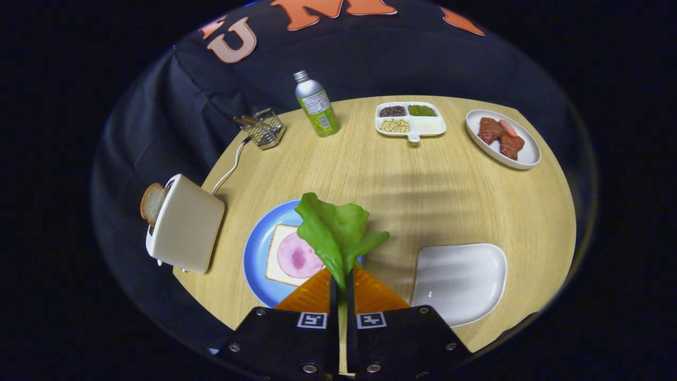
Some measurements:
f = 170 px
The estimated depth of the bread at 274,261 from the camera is 23.0 cm.
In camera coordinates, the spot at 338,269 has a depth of 12.4 cm.
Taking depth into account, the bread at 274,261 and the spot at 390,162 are 27.8 cm apart.
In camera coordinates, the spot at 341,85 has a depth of 52.2 cm.
